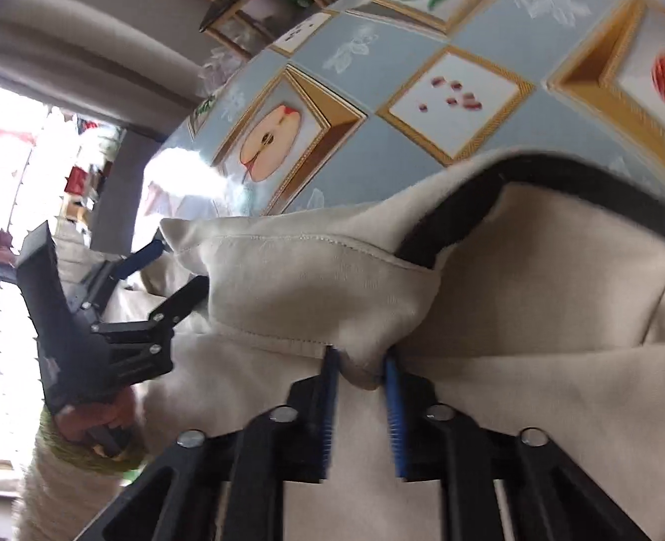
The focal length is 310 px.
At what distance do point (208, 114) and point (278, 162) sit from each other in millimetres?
162

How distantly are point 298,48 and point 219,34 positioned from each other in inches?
37.66

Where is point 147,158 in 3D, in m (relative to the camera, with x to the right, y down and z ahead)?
(-0.832, -0.498, 1.120)

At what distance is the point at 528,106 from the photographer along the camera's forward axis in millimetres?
96

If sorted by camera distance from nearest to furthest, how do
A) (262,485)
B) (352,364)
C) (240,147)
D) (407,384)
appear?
(262,485) → (407,384) → (352,364) → (240,147)

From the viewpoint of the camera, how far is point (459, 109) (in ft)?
0.383

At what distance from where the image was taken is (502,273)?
0.327 ft

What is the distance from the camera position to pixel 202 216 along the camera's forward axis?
23.2 cm

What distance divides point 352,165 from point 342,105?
4.8 centimetres

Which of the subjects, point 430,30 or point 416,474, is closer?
point 416,474

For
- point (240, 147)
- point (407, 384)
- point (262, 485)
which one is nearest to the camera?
point (262, 485)

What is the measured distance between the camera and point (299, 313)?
130 millimetres

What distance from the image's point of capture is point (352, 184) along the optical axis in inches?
5.76

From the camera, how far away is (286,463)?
2.65 inches

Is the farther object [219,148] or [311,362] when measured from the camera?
[219,148]

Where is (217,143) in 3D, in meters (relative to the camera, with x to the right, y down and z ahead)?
(-0.106, -0.114, 0.247)

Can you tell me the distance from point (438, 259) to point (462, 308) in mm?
22

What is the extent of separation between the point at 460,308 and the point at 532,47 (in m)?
0.132

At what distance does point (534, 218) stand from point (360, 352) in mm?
83

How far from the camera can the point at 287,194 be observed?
17.5cm

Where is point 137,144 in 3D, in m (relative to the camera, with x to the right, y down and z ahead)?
(-0.864, -0.546, 1.058)

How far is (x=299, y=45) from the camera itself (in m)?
0.211
